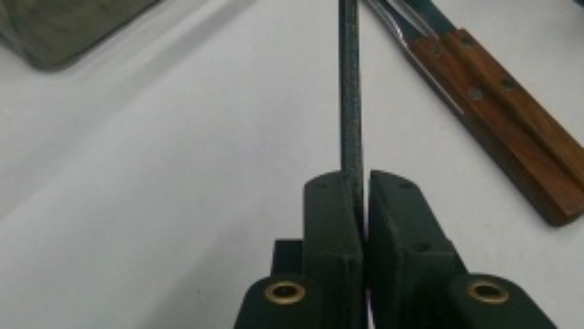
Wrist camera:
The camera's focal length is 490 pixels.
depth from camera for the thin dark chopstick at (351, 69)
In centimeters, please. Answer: ~12.2 centimetres
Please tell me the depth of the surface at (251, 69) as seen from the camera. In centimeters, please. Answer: ~20.5 centimetres
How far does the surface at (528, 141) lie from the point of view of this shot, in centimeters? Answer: ~18.7 centimetres
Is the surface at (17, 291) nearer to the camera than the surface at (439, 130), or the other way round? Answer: the surface at (17, 291)
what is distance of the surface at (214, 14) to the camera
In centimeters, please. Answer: ~22.0 centimetres
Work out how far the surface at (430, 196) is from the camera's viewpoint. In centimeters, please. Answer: ~18.1 centimetres
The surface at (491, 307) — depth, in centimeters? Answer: ~6.5 centimetres
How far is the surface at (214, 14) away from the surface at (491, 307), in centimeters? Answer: ~18.7 centimetres
